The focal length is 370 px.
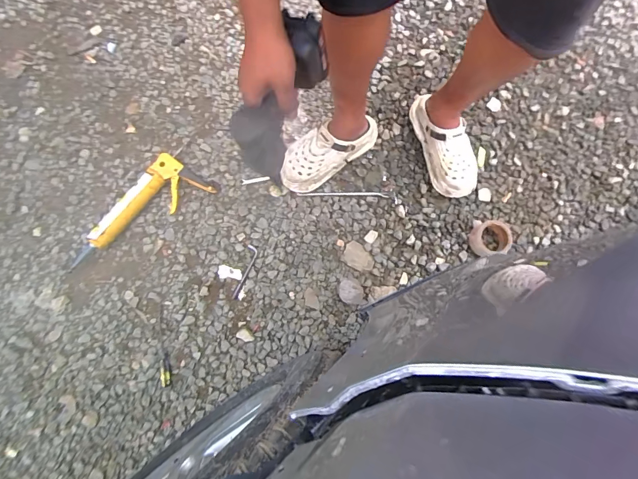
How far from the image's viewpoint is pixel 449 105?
36.30 inches

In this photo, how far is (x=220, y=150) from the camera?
103.1cm

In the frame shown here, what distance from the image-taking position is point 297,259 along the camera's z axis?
0.981m

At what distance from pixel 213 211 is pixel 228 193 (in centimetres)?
6.2

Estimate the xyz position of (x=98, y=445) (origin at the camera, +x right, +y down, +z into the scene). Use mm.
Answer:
(-500, 467, 853)

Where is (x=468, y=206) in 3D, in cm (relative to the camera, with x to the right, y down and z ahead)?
(41.3, -9.1, 103.8)

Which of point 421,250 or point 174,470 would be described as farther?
point 421,250

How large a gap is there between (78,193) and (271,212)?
502 mm

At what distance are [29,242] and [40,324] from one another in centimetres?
20.9

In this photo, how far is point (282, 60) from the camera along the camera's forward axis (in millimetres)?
502

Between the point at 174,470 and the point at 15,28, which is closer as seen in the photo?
the point at 174,470

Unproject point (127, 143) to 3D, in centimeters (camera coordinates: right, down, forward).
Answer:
(-52.3, -26.2, 102.3)

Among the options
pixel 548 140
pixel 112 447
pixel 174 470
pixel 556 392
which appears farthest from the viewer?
pixel 548 140

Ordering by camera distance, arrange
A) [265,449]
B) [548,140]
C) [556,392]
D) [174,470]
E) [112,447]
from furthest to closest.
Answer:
[548,140] → [112,447] → [174,470] → [265,449] → [556,392]

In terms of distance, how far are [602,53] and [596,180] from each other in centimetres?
41.0

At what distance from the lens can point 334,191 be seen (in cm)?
102.4

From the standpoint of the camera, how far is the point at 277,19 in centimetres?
47.8

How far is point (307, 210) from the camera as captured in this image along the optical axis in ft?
3.306

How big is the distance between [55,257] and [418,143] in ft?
3.266

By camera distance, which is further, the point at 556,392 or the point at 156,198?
the point at 156,198

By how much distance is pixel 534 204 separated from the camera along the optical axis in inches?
41.16

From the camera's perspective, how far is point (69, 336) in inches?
35.36

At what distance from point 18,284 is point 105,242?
0.236 m
